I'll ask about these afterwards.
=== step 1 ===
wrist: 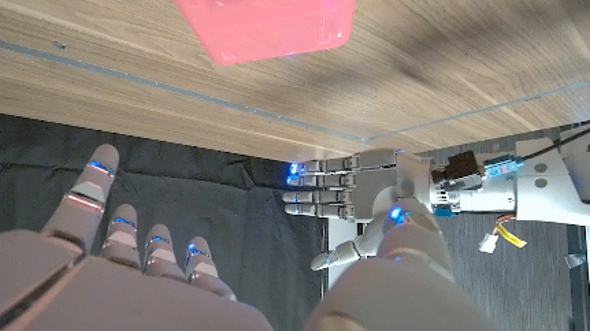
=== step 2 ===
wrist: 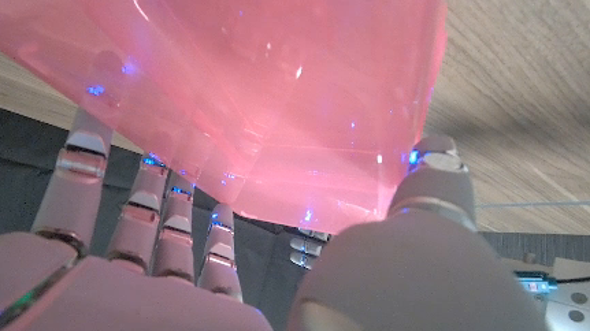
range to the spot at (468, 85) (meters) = 0.282
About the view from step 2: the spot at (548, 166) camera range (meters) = 0.407
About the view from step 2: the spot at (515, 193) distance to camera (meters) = 0.511
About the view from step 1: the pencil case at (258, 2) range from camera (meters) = 0.285
